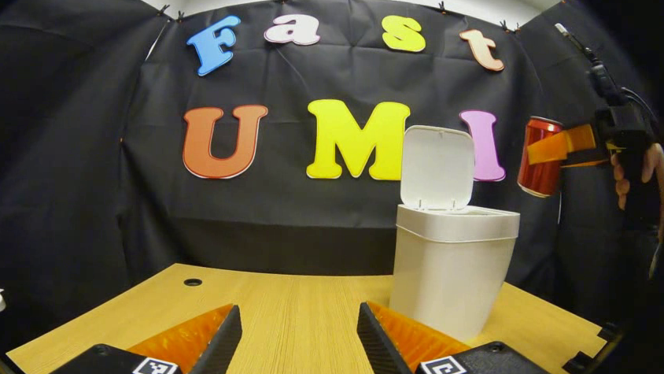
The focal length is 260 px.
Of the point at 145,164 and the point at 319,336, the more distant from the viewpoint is the point at 145,164.
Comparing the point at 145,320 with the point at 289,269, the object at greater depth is the point at 289,269.
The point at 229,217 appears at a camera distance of 70.2 centimetres.
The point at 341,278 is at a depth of 70.0 centimetres.
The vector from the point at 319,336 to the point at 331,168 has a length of 52.9 centimetres.
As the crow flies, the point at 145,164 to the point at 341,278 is 76.0 centimetres.
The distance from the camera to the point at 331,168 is 75.6 centimetres.
